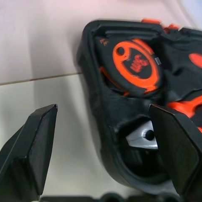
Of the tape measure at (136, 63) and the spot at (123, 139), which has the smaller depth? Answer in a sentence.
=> In this photo, of the tape measure at (136, 63) and the spot at (123, 139), the one closer to the camera is the spot at (123, 139).
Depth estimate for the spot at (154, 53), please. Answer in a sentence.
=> The photo places the spot at (154, 53) at a depth of 6.5 in.
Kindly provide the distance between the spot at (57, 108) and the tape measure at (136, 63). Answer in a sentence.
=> A straight line from the spot at (57, 108) to the tape measure at (136, 63) would be 3.1 in long.
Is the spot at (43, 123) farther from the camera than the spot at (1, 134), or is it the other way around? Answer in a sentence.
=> Given the spot at (43, 123) and the spot at (1, 134), the farther one from the lens is the spot at (1, 134).
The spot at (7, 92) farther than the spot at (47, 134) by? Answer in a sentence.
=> Along the optical axis, the spot at (7, 92) is offset behind the spot at (47, 134) by 1.8 in.
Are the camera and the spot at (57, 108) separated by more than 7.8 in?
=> No
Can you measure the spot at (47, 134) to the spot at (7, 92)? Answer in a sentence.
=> The direct distance between the spot at (47, 134) and the spot at (7, 92) works out to 2.7 in.
